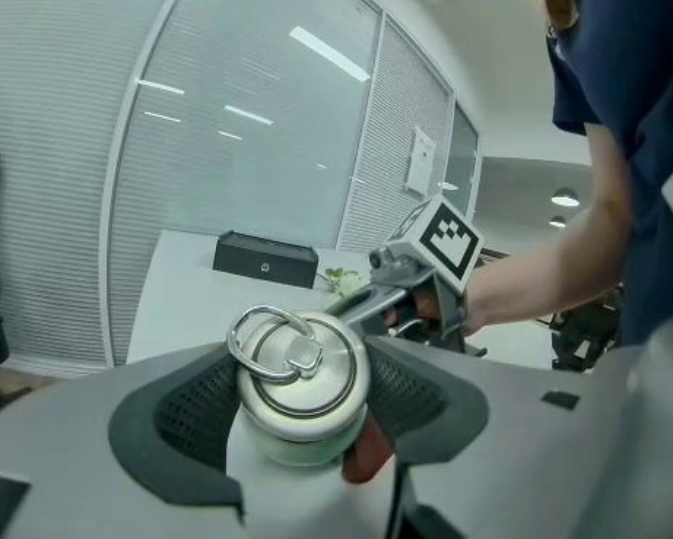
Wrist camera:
1. What's the depth to pixel (x=113, y=157)?
roughly 45.7 cm
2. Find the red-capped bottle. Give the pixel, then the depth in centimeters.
I'd need a view that shows the red-capped bottle, and this one doesn't.
3. Quick one: depth of the bottle near (x=300, y=409)?
roughly 7.4 cm
